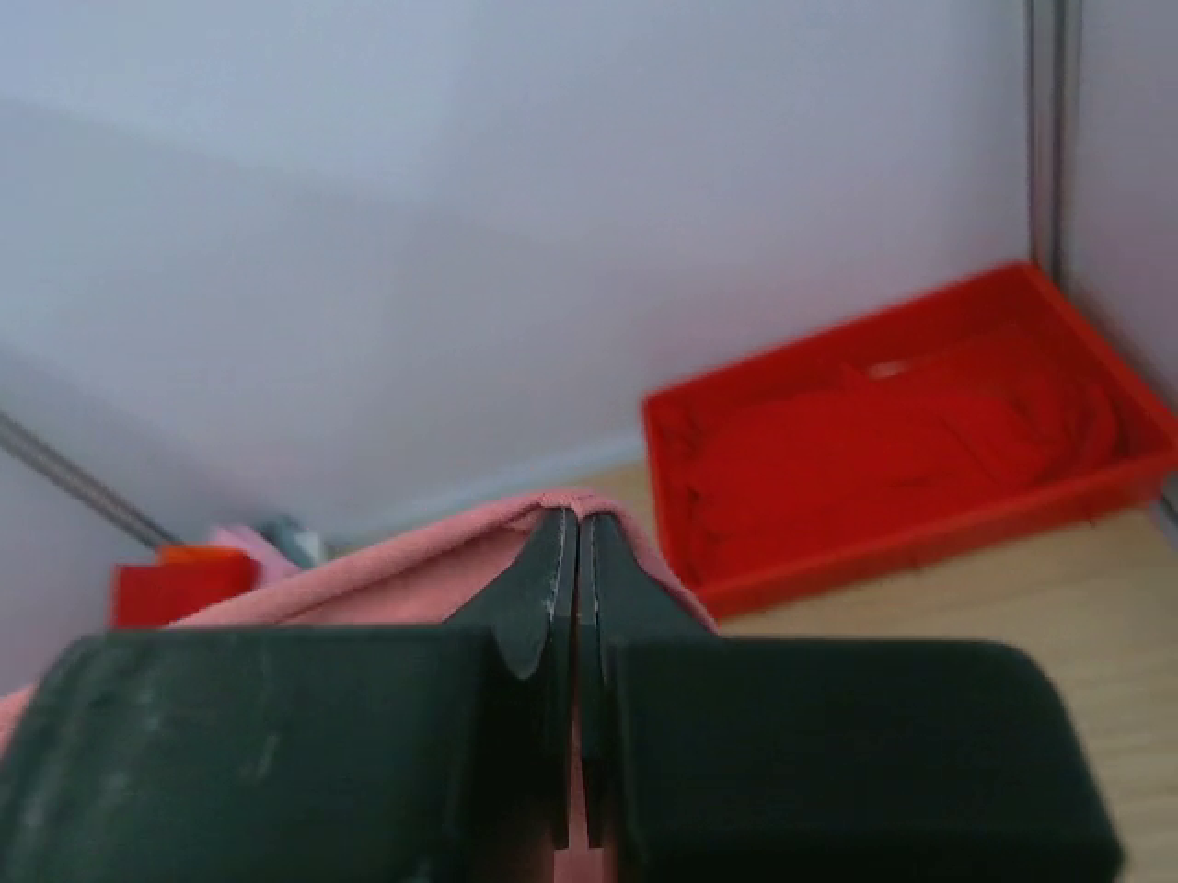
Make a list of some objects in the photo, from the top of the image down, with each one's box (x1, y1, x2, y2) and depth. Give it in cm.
1. red plastic tray: [642, 263, 1178, 616], 73.0 cm
2. red cloth: [683, 331, 1119, 581], 69.0 cm

